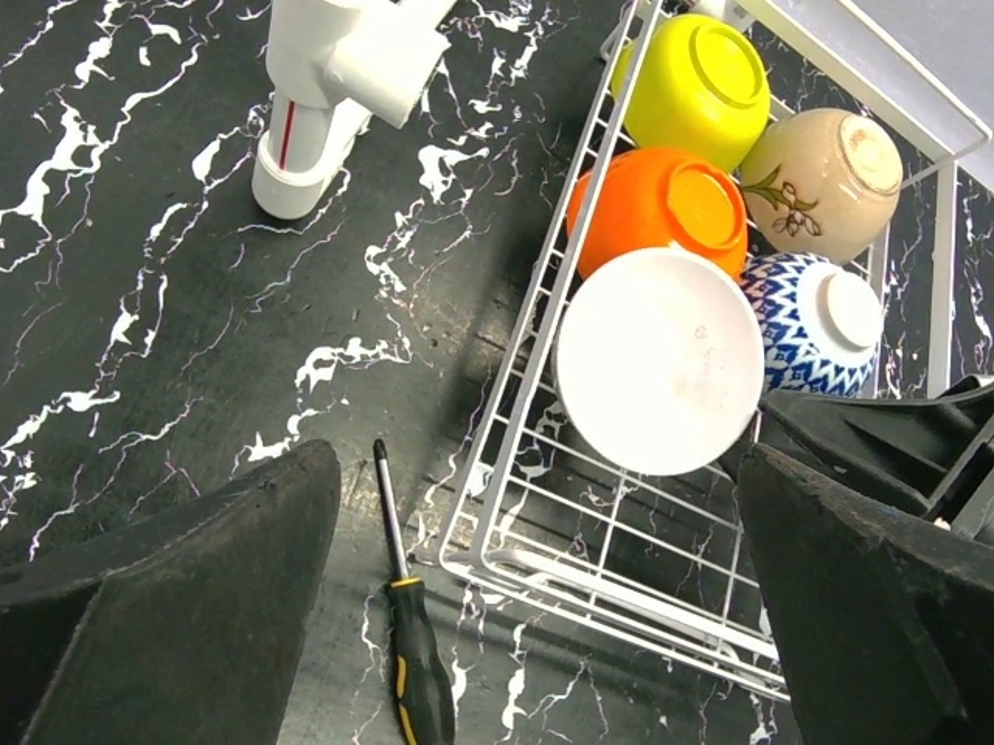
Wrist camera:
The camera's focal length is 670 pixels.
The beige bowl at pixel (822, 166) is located 36.8 centimeters from the end effector's fingertips.
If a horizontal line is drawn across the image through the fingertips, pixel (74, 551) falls below it.
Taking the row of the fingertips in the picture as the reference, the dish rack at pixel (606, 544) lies below it.
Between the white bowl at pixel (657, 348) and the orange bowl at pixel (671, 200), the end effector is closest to the white bowl.
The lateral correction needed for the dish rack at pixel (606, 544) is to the right.
